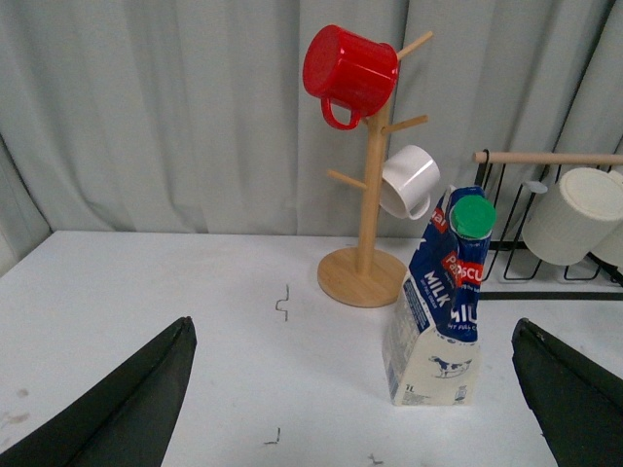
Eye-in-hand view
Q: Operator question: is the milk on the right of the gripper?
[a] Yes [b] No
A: [a]
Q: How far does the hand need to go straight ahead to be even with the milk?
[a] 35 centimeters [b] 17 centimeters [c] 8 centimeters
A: [b]
